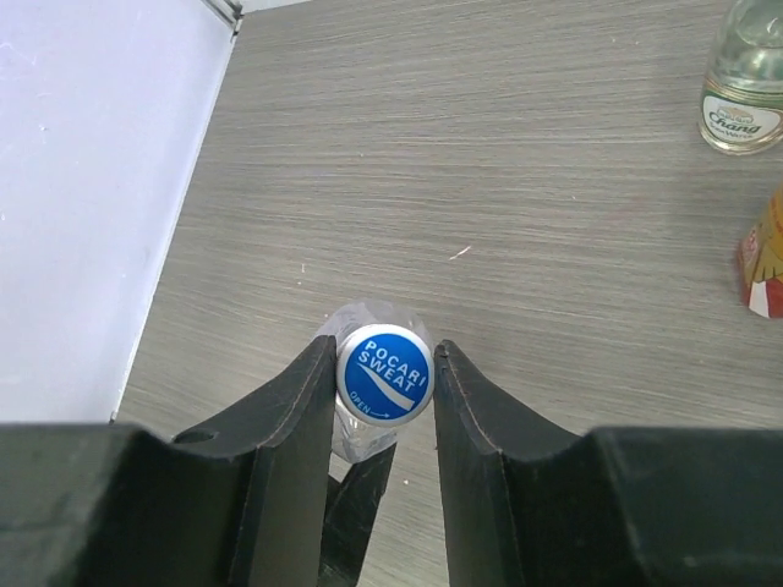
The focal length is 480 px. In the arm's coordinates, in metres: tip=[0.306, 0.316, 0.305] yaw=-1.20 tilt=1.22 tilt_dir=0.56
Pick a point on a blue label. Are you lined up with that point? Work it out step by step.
Blue label: at (387, 378)
Going straight down, the gripper lands at: (384, 350)
Gap right in the image ≈ 0.006 m
Gap up in the image ≈ -0.010 m
Image right, in the arm's axes = (cos(yaw), sin(yaw)) = (cos(-1.20), sin(-1.20)) = (0.362, -0.932)
Image up, in the arm's axes = (-sin(yaw), cos(yaw)) = (0.932, 0.362)
Move = gap right * image right + gap up * image up = 0.006 * (0.362, -0.932) + (-0.010) * (0.932, 0.362) = (-0.007, -0.009) m
New position = tip + move = (0.306, 0.316) + (-0.007, -0.009) = (0.299, 0.307) m
Length of the move = sqrt((-0.007)^2 + (-0.009)^2) = 0.011 m
Lined up (within 0.02 m)? 0.011 < 0.02, so yes
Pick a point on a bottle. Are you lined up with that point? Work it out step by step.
Bottle: at (740, 121)
Going straight down, the gripper lands at: (384, 350)
Gap right in the image ≈ 0.151 m
Gap up in the image ≈ 0.183 m
Image right, in the arm's axes = (cos(yaw), sin(yaw)) = (cos(-1.20), sin(-1.20)) = (0.362, -0.932)
Image up, in the arm's axes = (-sin(yaw), cos(yaw)) = (0.932, 0.362)
Move = gap right * image right + gap up * image up = 0.151 * (0.362, -0.932) + 0.183 * (0.932, 0.362) = (0.225, -0.074) m
New position = tip + move = (0.306, 0.316) + (0.225, -0.074) = (0.531, 0.242) m
Length of the move = sqrt(0.225^2 + (-0.074)^2) = 0.237 m
Lined up (within 0.02 m)? 0.237 >= 0.02, so no
